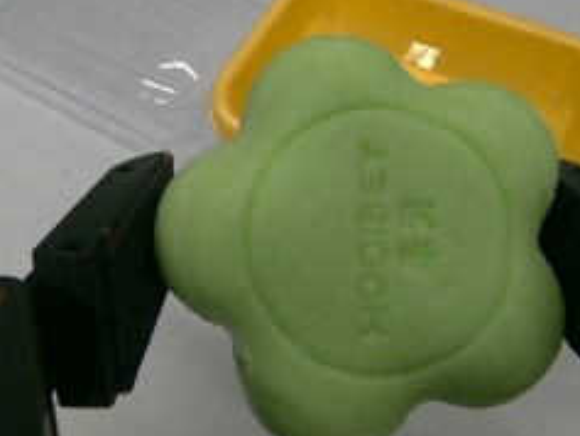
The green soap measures 6 centimeters across.
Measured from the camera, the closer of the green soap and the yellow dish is the green soap.
